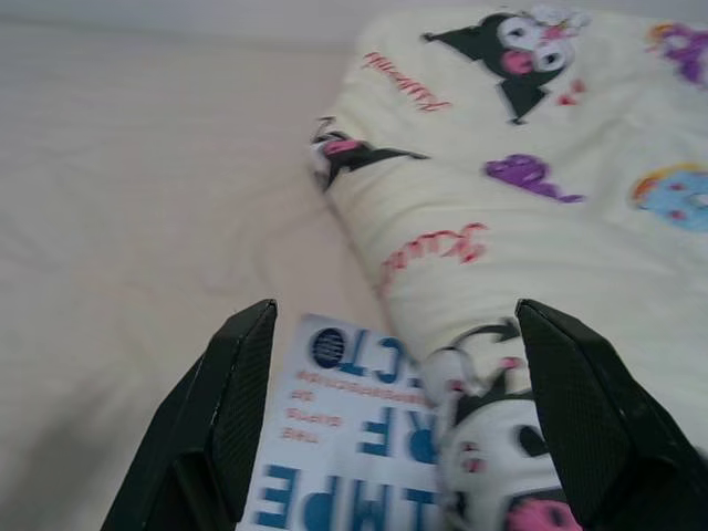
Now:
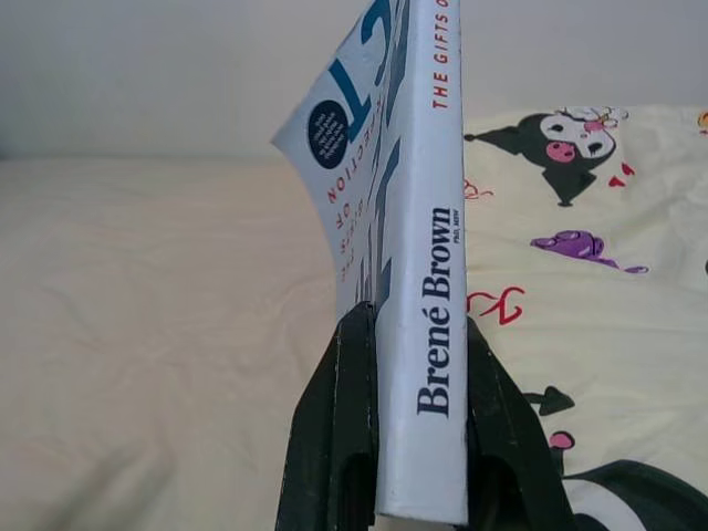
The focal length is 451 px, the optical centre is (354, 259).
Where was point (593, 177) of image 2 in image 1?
[546, 93]
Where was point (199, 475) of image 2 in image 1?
hidden
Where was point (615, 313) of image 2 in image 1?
[559, 256]
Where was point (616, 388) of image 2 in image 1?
hidden
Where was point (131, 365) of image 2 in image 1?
[87, 287]
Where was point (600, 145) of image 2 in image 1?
[555, 56]
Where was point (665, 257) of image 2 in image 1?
[601, 184]
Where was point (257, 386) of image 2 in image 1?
[223, 308]
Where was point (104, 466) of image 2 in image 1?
[82, 390]
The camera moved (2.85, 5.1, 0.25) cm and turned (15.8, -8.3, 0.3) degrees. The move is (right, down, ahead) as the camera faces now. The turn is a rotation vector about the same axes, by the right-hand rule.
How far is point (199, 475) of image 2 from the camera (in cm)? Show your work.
Match in image 1: hidden, so can't triangulate
Depth by eye: about 36.6 cm
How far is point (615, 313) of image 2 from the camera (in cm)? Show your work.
Match in image 1: (559, 256)
Lens distortion: small
Corrected for the turn = (559, 256) rotated by (-15.8, 8.3, -0.3) degrees = (655, 387)
Parallax in y = 387 - 313 = 74 px
Pixels from centre = 387 - 259 = 128 px
Depth = (focal length * move down - pixels from centre * move ahead) / parallax = (451 * 5.1 - 128 * 0.25) / 74 = (2300.1 - 32) / 74 = 2268.1 / 74 = 30.6 cm
